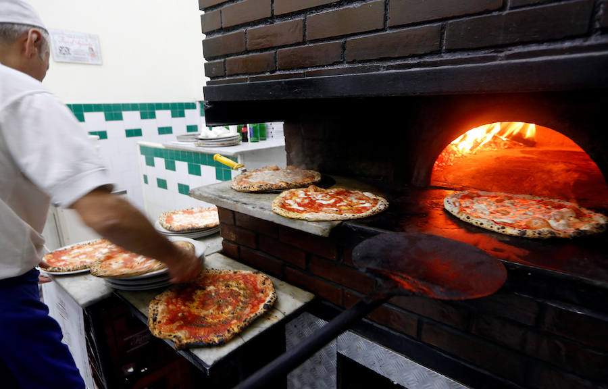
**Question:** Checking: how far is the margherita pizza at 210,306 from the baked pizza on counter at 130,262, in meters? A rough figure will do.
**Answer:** Looks like 0.31 m.

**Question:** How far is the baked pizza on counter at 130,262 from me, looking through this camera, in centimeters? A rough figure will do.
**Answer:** The camera is 109 cm from the baked pizza on counter at 130,262.

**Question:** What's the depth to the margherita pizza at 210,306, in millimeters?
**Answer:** Depth: 952 mm.

